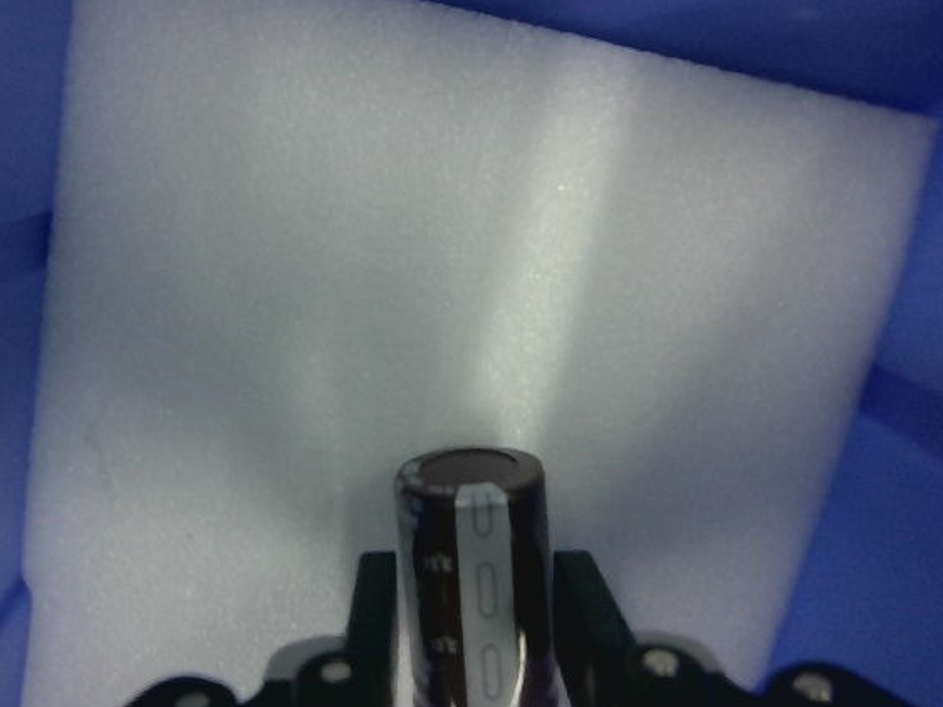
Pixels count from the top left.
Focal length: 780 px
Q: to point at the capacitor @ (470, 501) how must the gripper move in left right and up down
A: 2 mm to the left, 26 mm up
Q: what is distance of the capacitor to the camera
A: 141 mm
